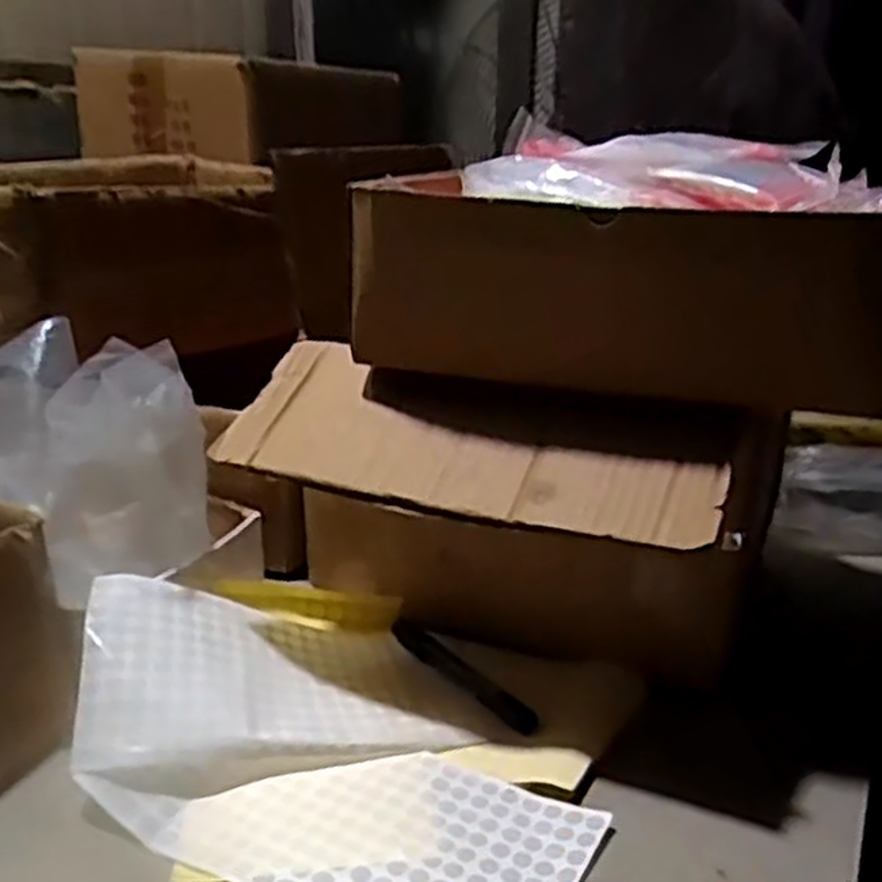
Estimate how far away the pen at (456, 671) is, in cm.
58.4
